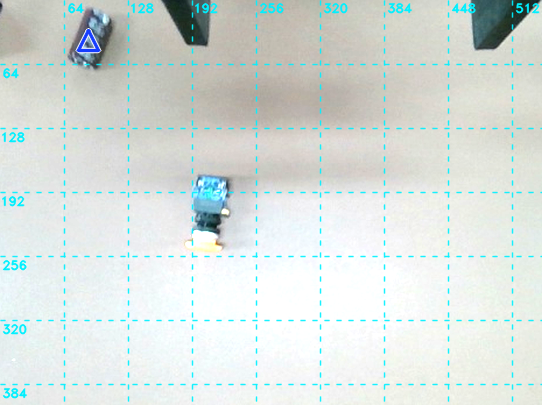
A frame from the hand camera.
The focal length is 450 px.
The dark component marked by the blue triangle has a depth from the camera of 50.1 cm.
